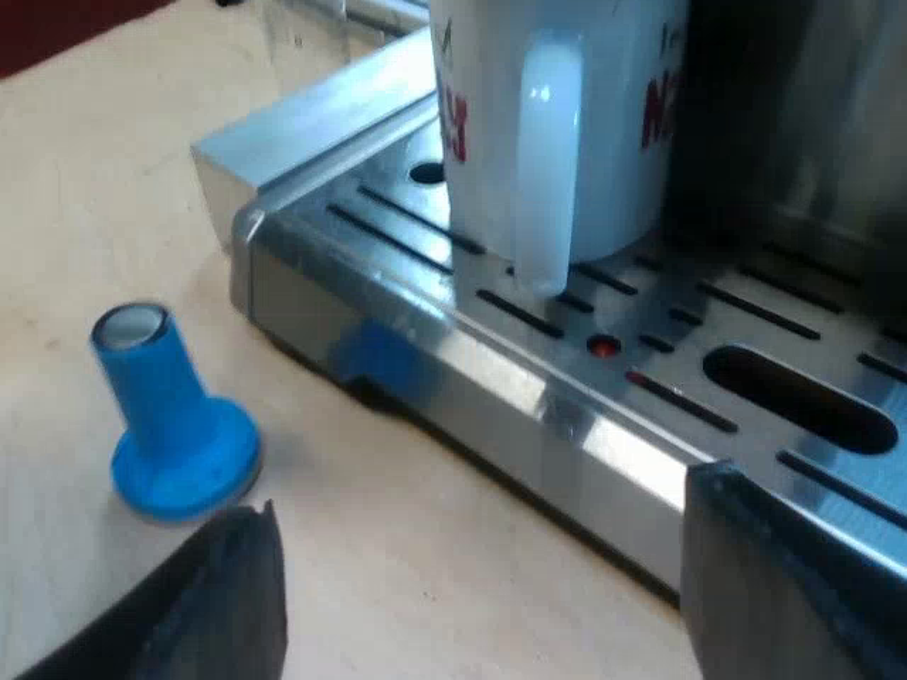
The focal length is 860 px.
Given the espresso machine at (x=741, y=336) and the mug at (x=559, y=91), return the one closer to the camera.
the mug
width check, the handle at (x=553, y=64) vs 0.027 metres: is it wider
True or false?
false
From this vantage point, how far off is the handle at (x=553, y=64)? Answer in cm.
23 centimetres
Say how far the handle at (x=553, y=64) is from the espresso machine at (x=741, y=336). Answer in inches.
4 inches
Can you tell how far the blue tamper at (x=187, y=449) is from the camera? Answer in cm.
29 centimetres
